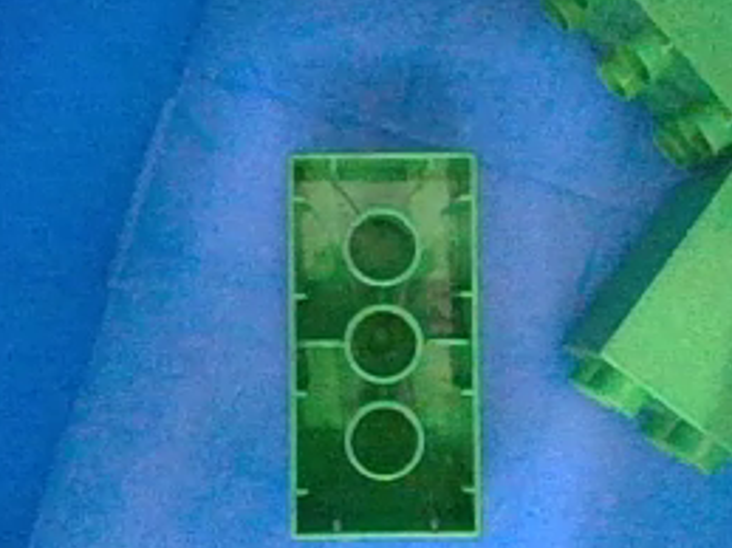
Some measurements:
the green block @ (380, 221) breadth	3.1 cm
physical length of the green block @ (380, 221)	6.3 cm
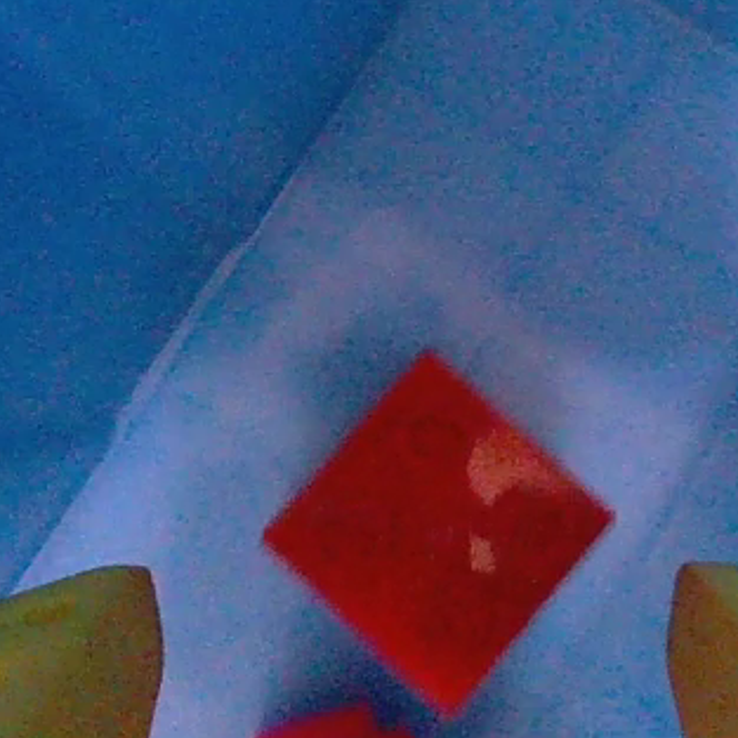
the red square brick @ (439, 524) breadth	3.1 cm
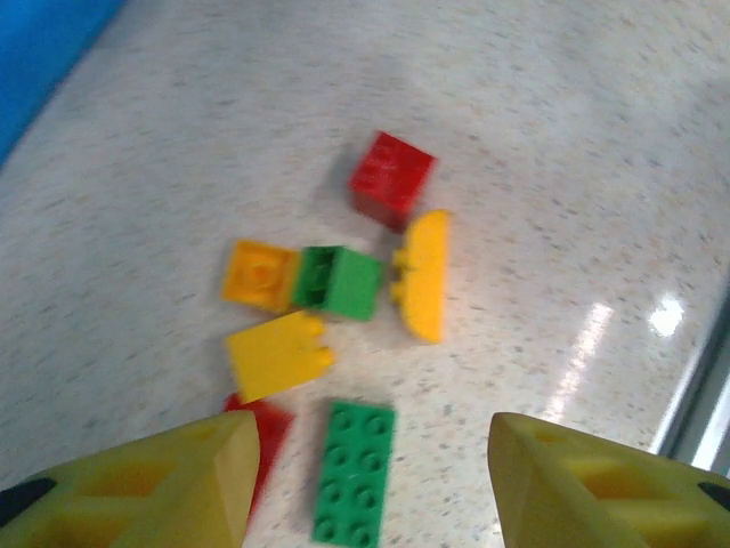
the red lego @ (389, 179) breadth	3.1 cm
